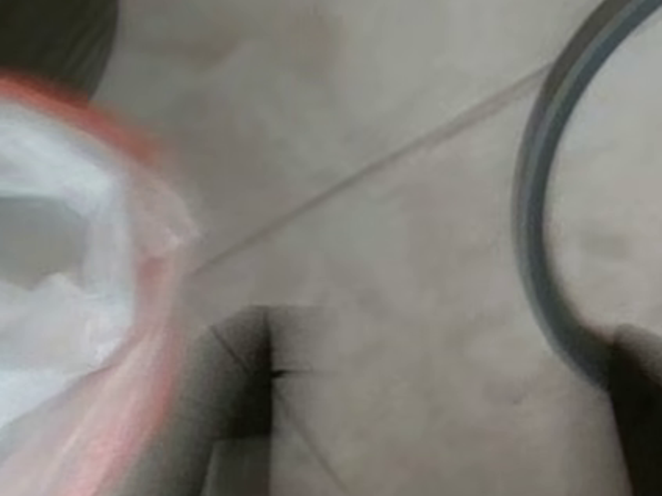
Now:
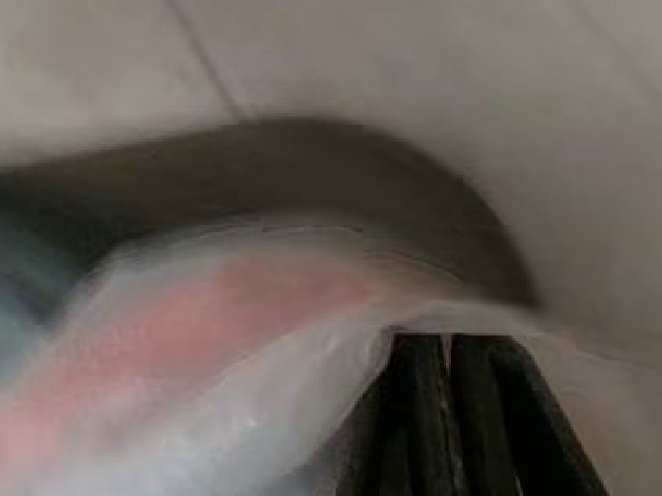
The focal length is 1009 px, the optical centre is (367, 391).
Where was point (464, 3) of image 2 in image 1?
out of view
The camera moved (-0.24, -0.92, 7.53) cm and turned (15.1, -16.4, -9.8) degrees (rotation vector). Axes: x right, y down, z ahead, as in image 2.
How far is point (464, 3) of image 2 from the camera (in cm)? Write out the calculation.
Same point in image 1: out of view, so can't triangulate
Depth ~ 35.0 cm
